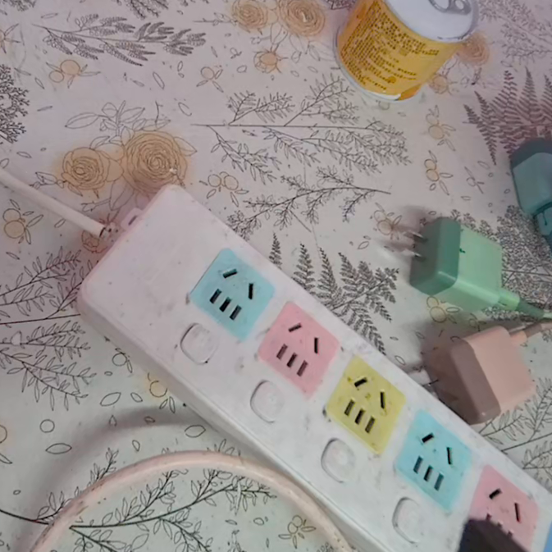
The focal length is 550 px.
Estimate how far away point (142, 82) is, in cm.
35.0
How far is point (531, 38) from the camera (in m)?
0.47
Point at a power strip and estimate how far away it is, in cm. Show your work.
Position in the image: (340, 393)
Edge pixels: (312, 494), (409, 376)
Size in pixels = sqrt((409 - 312)^2 + (494 - 376)^2) = 153 px
True size ≈ 7.8 cm
Distance from the camera = focal length * true size / size in pixels = 550 * 7.8 / 153 = 28.0 cm
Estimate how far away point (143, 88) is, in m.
0.35
